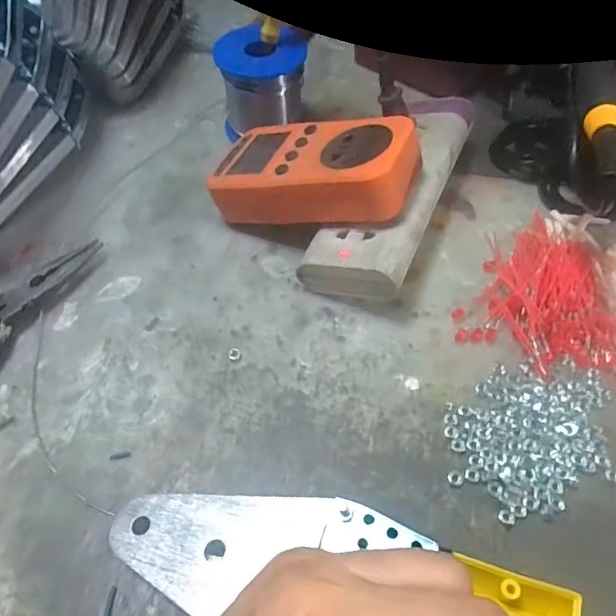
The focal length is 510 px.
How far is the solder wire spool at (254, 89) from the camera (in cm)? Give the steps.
Edges: (235, 28), (234, 141)
Physical size: about 8.5 cm
Size in the image = sqrt((235 - 234)^2 + (141 - 28)^2) = 113 px
Depth = focal length * physical size / size in the image = 510 * 8.5 / 113 = 38.4 cm
